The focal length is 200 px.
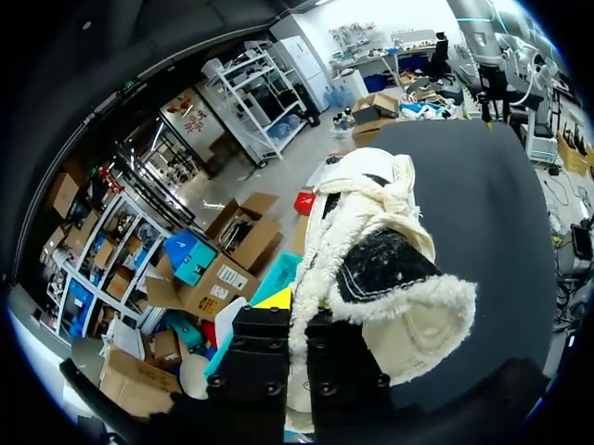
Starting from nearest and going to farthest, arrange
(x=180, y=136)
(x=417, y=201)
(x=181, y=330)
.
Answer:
(x=417, y=201)
(x=181, y=330)
(x=180, y=136)

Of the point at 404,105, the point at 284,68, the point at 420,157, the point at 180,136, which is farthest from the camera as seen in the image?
the point at 284,68

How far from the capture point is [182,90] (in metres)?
2.192

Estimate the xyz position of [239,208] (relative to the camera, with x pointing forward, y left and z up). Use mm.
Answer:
(1993, 618, 100)

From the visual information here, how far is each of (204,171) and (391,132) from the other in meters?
3.178

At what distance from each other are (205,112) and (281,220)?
2243mm

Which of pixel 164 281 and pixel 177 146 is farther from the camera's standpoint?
pixel 177 146

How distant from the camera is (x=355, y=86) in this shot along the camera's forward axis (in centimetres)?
292.5

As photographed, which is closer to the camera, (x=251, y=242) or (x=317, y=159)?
(x=251, y=242)

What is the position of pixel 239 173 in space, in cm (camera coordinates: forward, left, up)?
(351.0, 110.8, 82.3)

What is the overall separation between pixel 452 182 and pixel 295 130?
3291mm

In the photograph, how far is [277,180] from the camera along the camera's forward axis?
2750mm

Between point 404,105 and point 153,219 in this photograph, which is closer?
point 404,105

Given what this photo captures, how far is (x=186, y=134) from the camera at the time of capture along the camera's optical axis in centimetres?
249.1

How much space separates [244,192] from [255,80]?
2099mm

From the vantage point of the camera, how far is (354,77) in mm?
2790

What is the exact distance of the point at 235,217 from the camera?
1970mm

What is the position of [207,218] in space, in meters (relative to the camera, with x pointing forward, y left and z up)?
(2.720, 1.370, -0.011)

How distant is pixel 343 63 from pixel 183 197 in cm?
438.1

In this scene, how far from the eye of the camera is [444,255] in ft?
1.142

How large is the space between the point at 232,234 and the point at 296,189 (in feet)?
3.138

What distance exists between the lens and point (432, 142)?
22.93 inches

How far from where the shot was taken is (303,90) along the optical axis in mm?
3395
